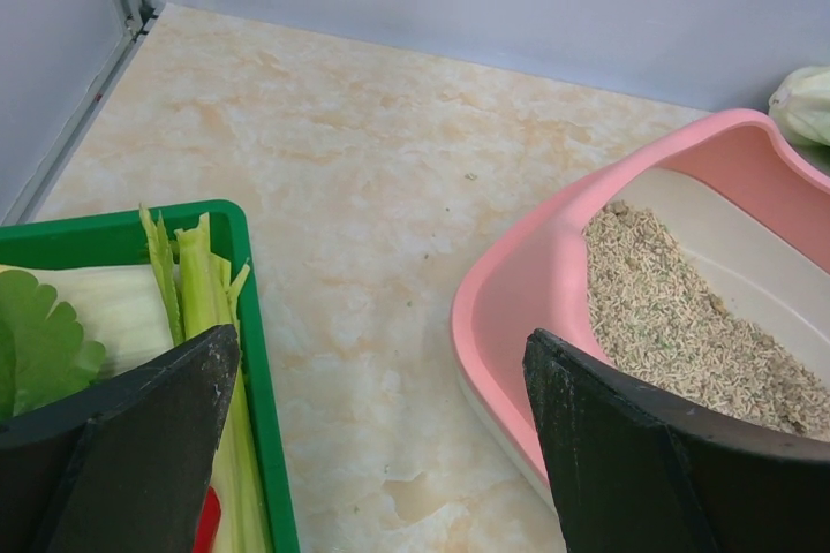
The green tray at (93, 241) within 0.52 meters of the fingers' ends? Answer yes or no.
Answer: yes
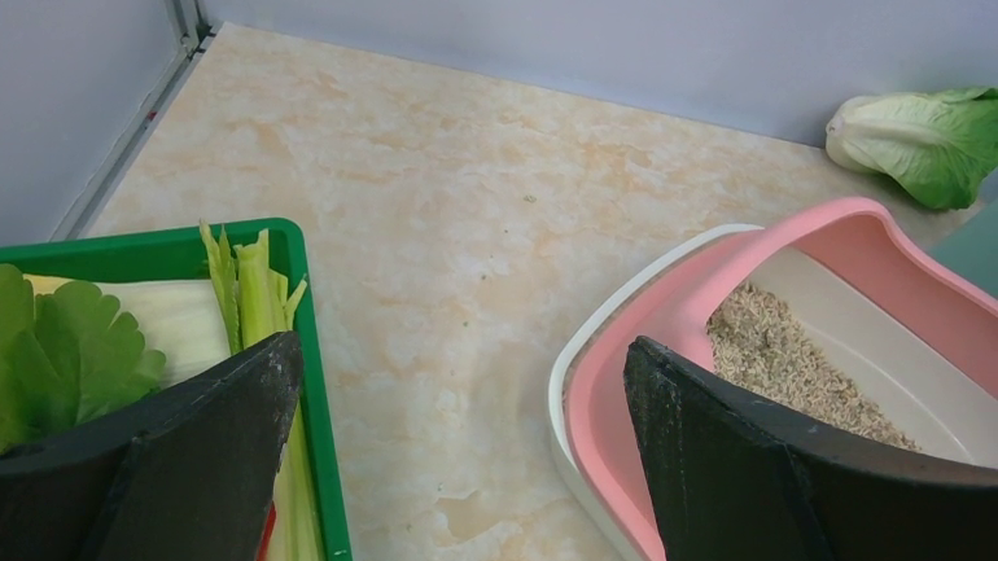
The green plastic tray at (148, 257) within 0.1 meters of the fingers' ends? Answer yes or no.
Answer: no
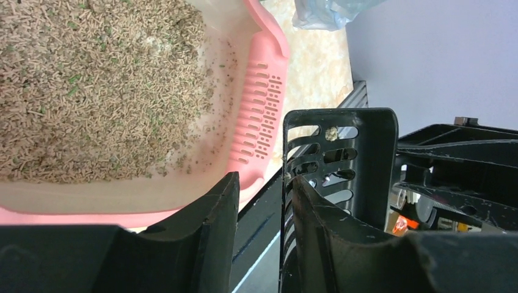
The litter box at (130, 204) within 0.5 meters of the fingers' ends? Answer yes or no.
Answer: yes
